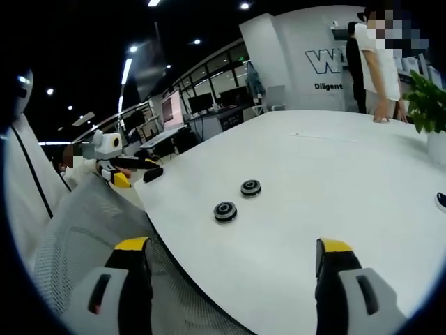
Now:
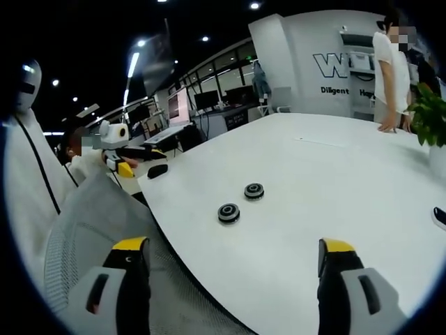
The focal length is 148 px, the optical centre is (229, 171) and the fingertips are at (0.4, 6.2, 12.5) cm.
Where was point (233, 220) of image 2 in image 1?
[230, 218]
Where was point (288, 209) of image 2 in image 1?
[287, 204]
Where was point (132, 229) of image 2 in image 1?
[128, 233]
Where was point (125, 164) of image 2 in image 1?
[121, 174]
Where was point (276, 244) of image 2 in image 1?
[275, 242]
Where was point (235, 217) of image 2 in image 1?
[232, 215]
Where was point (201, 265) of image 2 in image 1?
[197, 267]
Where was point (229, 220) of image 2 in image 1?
[226, 219]
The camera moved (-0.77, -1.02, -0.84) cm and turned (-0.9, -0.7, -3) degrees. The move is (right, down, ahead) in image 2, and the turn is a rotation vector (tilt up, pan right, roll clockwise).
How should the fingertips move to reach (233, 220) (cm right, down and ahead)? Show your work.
Match in image 1: (230, 218)
Lens distortion: small
Without the rotation = (230, 218) rotated by (0.9, 0.7, 3) degrees = (229, 215)
Disparity in y = 215 - 220 = -5 px, too small to triangulate
Depth ≈ 26.5 cm
Right of the camera ≈ 0.7 cm
Down from the camera ≈ 9.1 cm
Offset = (right, down, depth) - fingertips = (0.7, 9.1, 26.5) - (0.4, 6.2, 12.5) = (0.3, 2.9, 14.0) cm
Between the fingers? no
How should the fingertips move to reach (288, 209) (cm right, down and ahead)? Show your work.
Match in image 1: (287, 204)
Lens distortion: small
Without the rotation = (287, 204) rotated by (0.9, 0.7, 3) degrees = (287, 205)
Disparity in y = 205 - 209 = -4 px, too small to triangulate
Depth ≈ 26.4 cm
Right of the camera ≈ 11.4 cm
Down from the camera ≈ 7.3 cm
Offset = (right, down, depth) - fingertips = (11.4, 7.3, 26.4) - (0.4, 6.2, 12.5) = (11.0, 1.1, 13.9) cm
Between the fingers? no
